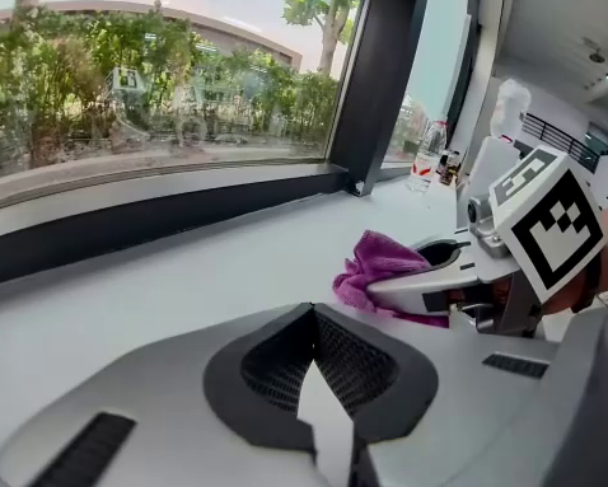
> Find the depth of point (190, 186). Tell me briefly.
Somewhere near 199 mm.
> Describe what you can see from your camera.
A pale ledge runs along a large dark-framed window, with green bushes and a tree outside. On the right, another gripper with a black-and-white marker cube on it holds a bunched-up purple cloth against the ledge, and a clear bottle stands farther back. Your own gripper, with dark ridged inner surfaces, fills the bottom of the view.
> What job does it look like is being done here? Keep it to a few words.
Wiping down a windowsill.
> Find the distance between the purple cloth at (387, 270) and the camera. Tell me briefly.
The camera is 164 mm from the purple cloth at (387, 270).
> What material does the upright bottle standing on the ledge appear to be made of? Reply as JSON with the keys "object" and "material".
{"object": "bottle", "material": "clear plastic"}
